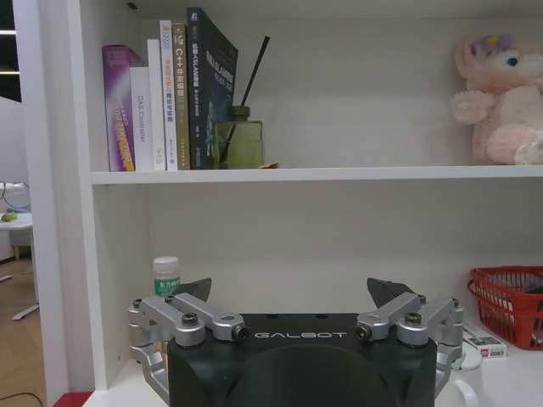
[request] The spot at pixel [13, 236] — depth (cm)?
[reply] 389.6 cm.
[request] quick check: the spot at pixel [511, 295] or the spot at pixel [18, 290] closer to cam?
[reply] The spot at pixel [511, 295].
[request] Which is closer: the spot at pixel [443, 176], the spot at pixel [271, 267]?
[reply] The spot at pixel [443, 176].
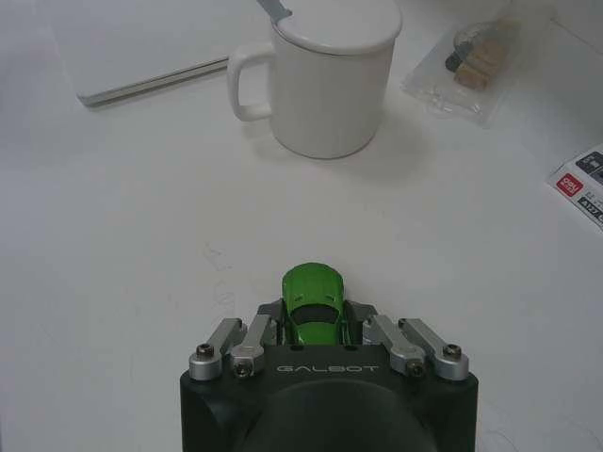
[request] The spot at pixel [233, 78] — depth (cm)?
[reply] 24.5 cm.
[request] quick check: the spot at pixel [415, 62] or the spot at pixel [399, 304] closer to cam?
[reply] The spot at pixel [399, 304].
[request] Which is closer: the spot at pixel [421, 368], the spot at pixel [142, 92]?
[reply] The spot at pixel [421, 368].
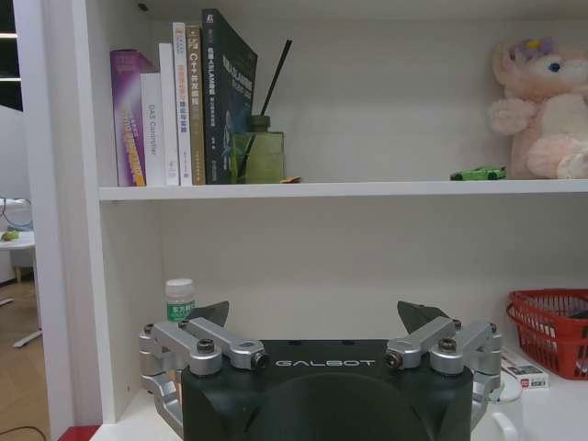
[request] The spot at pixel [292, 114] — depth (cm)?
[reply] 71.5 cm.
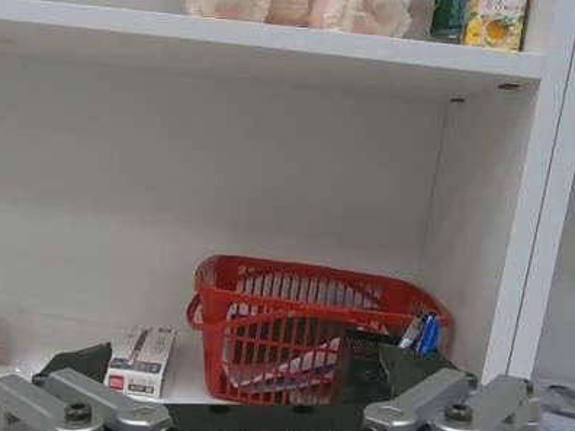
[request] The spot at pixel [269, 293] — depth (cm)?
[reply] 68.8 cm.
